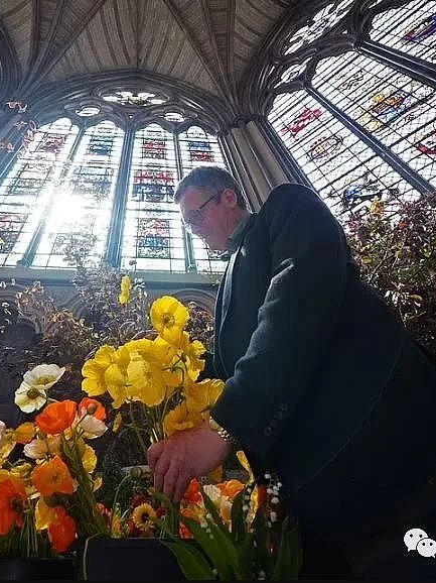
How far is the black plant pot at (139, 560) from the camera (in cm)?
65.5
